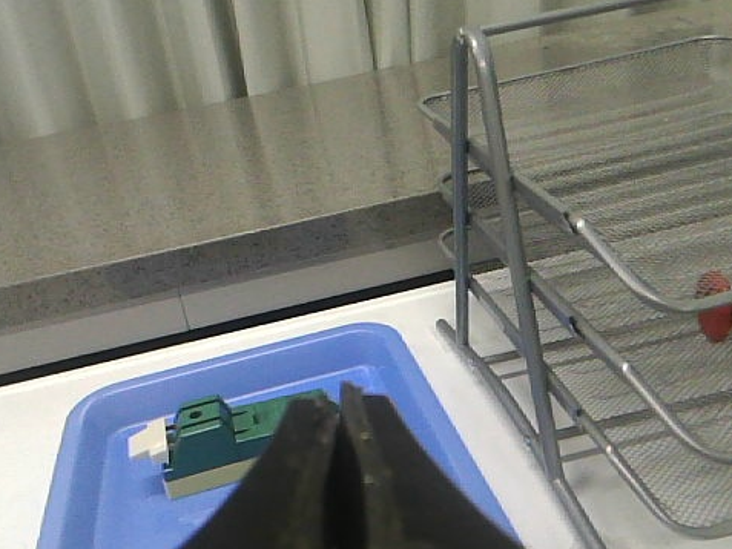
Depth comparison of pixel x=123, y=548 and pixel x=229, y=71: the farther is pixel x=229, y=71.
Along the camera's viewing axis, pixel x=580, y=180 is 20 inches out.
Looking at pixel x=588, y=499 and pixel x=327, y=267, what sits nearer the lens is pixel x=588, y=499.
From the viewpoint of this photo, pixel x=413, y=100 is 40 inches away.
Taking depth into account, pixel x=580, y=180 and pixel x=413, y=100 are 22 inches apart.
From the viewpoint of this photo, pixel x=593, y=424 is 16 inches away.
